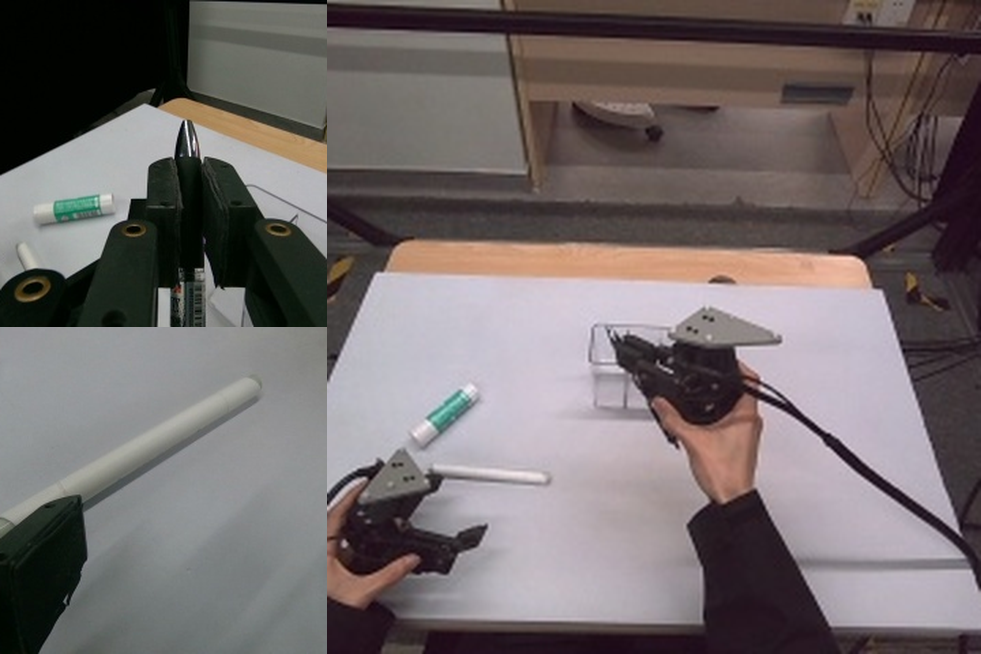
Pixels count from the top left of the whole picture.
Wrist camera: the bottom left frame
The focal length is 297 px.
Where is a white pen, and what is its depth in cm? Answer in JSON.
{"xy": [151, 446], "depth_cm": 13.7}
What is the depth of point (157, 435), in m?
0.139
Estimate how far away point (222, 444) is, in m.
0.151
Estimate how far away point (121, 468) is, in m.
0.131
